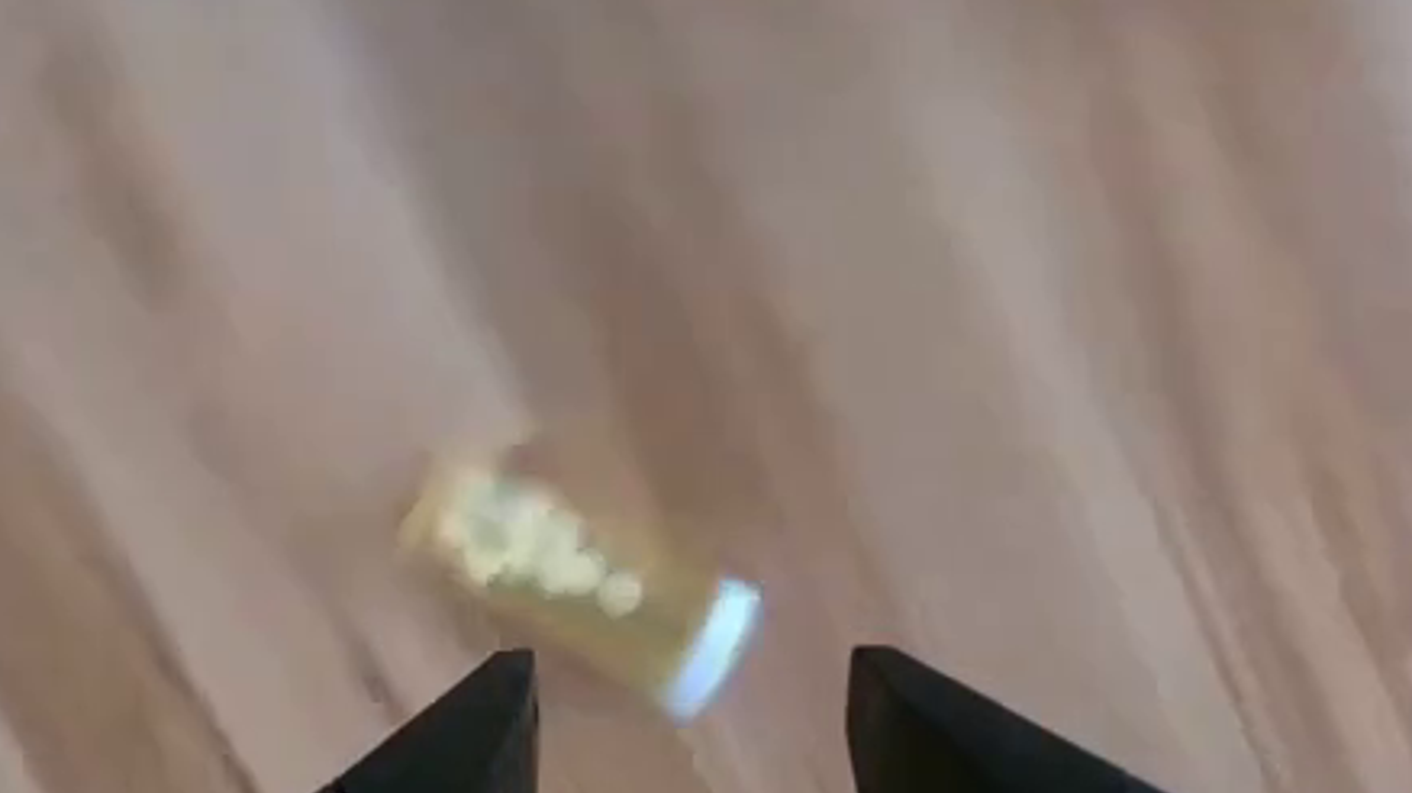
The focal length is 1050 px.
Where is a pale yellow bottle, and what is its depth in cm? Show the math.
Location: (601, 588)
Opposite edges: (429, 480), (733, 664)
Size in the image = √((733 - 429)² + (664 - 480)²) = 355 px
Physical size ≈ 7.1 cm
Depth = focal length × physical size / size in the image = 1050 × 7.1 / 355 = 21.0 cm
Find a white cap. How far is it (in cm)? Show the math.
Location: (736, 607)
Opposite edges: (675, 720), (749, 584)
Size in the image = √((749 - 675)² + (720 - 584)²) = 155 px
Physical size ≈ 3.2 cm
Depth = focal length × physical size / size in the image = 1050 × 3.2 / 155 = 21.7 cm
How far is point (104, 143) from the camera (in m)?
0.195
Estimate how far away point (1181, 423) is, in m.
0.197
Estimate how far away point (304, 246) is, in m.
0.198
